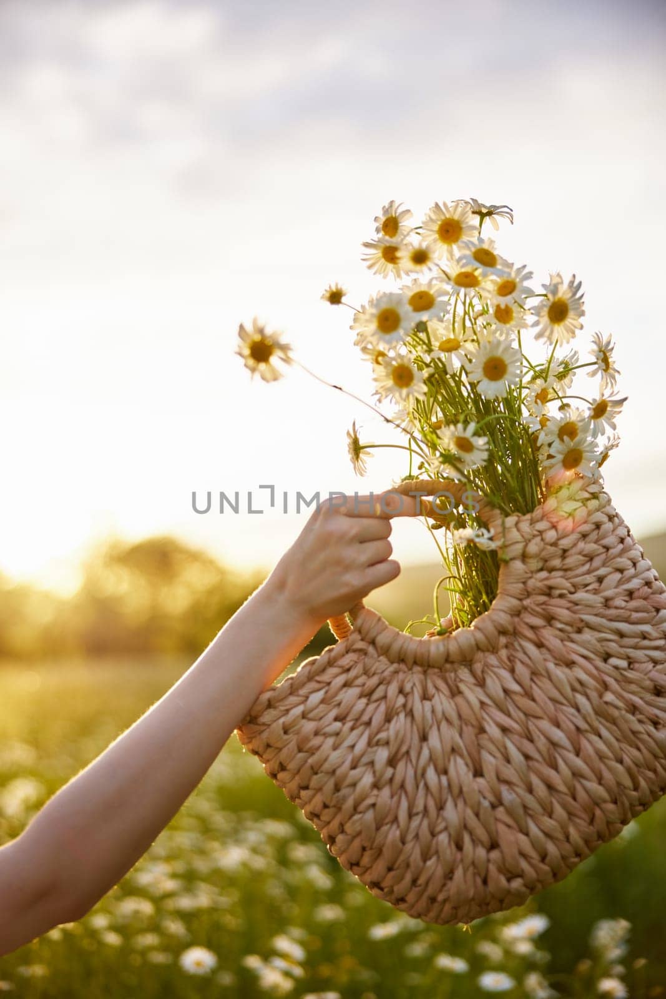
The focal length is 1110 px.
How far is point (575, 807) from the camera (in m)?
0.707
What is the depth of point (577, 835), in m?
0.708
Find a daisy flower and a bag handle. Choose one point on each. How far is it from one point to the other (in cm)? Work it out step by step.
Daisy flower: pixel (559, 311), depth ~ 76.6 cm
Bag handle: pixel (434, 514), depth ~ 78.8 cm
Offset across the image ~ 16.3 cm
Depth offset = 78.8 - 76.6 = 2.2 cm
Total distance = sqrt(offset across the image**2 + depth offset**2) = sqrt(16.3**2 + 2.2**2) = 16.4 cm
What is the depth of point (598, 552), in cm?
74.4
